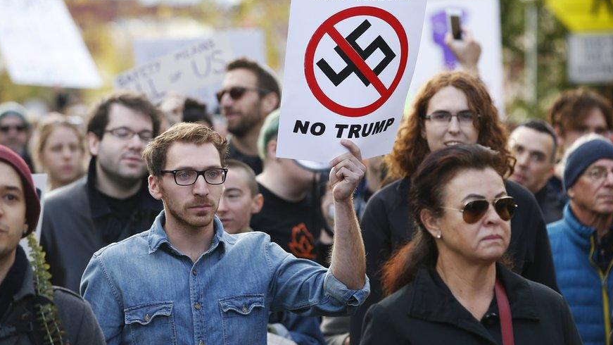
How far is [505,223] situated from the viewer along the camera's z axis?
722 centimetres

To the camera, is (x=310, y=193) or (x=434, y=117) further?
(x=310, y=193)

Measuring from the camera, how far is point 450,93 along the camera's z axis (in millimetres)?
9904

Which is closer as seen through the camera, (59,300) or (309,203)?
(59,300)

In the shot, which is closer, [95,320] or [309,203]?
[95,320]

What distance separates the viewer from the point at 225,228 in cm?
1116

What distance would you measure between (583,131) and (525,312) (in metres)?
8.86

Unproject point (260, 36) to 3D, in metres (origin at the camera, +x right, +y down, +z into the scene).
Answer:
(-0.45, -1.32, 20.21)

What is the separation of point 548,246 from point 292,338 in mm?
1683

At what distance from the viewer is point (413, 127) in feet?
32.9

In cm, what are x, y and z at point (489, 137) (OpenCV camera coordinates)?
(87, -17, 985)

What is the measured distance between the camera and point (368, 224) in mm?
9284

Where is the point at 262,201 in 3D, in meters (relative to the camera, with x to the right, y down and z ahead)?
(-0.25, 0.17, 11.80)

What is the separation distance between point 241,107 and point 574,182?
3.64 metres

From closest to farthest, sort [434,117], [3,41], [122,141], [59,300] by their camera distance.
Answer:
[59,300], [434,117], [122,141], [3,41]

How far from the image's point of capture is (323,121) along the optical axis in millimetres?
8029

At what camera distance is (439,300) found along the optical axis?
7.02 m

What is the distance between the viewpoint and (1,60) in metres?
75.9

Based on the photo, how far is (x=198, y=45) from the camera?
690 inches

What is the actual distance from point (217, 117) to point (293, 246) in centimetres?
873

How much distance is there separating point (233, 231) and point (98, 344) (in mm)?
4512

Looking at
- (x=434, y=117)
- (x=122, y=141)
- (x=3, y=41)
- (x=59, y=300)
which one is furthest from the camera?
(x=3, y=41)

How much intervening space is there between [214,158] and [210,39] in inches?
370
